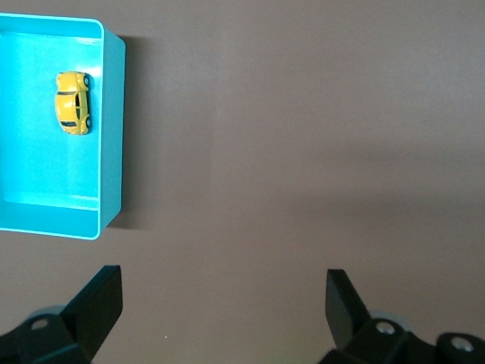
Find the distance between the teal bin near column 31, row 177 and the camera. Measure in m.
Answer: 0.622 m
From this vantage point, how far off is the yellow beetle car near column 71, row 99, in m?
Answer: 0.554 m
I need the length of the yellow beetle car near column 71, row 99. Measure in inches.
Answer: 4.0 in
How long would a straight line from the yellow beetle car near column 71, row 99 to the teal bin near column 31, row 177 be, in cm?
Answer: 18.0 cm
